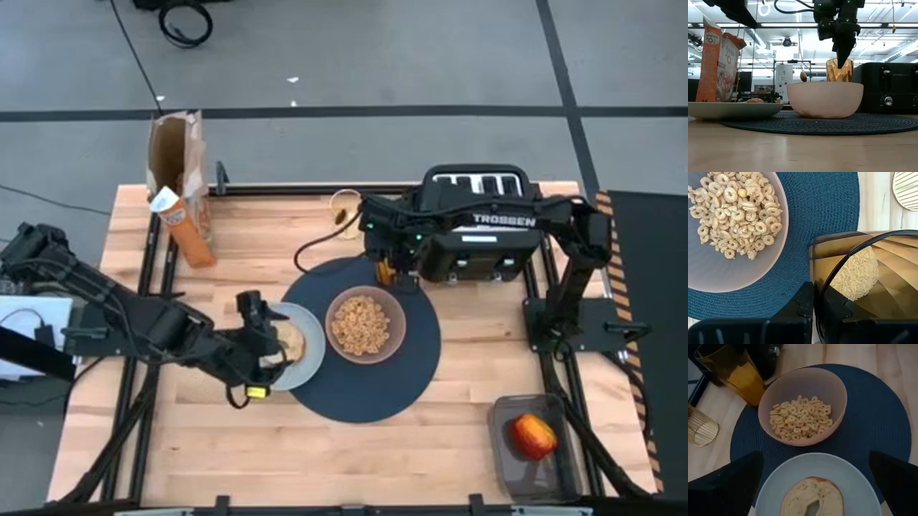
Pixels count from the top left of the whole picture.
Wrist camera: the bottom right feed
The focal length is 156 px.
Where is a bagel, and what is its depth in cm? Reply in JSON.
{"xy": [812, 497], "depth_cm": 24.1}
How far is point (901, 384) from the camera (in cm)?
33.3
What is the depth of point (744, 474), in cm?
7.7
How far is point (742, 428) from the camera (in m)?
0.380
